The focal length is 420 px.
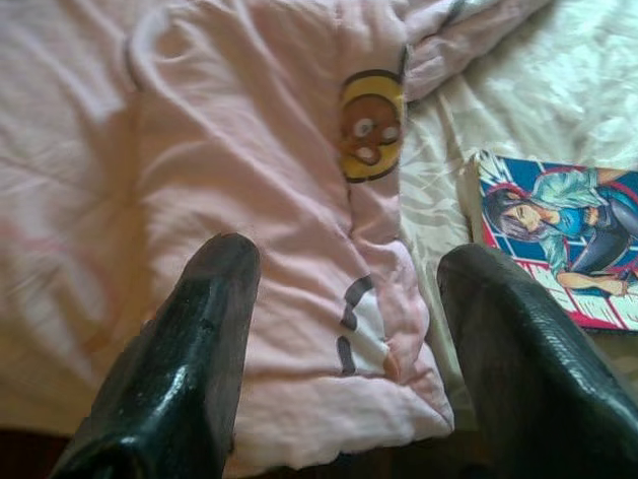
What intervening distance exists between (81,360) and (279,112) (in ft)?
0.688

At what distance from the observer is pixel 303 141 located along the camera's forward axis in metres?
0.267

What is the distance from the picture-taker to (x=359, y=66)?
26.0 centimetres

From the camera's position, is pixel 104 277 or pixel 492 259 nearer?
pixel 492 259

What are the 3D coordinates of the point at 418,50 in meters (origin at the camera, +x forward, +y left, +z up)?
(0.355, -0.086, 0.165)

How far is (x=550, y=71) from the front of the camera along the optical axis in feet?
1.410

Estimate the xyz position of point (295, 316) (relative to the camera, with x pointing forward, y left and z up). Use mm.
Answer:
(238, 14, -45)

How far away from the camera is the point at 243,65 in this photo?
0.262m

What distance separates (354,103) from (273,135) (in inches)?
2.26

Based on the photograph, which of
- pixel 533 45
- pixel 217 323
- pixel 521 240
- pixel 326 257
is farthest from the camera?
pixel 533 45

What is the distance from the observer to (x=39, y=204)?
27.8cm

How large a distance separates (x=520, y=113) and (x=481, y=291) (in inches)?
15.18

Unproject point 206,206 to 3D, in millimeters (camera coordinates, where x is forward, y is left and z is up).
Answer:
(237, 66, 19)

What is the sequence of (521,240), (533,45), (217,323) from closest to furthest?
(217,323)
(521,240)
(533,45)

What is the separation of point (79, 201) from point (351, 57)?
0.691 ft

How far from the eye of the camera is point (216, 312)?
0.067m

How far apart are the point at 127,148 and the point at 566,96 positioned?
42.3 centimetres

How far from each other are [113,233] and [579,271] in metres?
0.357

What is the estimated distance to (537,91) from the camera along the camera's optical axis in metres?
0.414

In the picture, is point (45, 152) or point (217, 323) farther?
point (45, 152)

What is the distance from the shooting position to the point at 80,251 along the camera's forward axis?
0.900ft

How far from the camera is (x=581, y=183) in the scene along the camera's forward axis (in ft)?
1.181

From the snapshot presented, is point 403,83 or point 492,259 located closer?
point 492,259
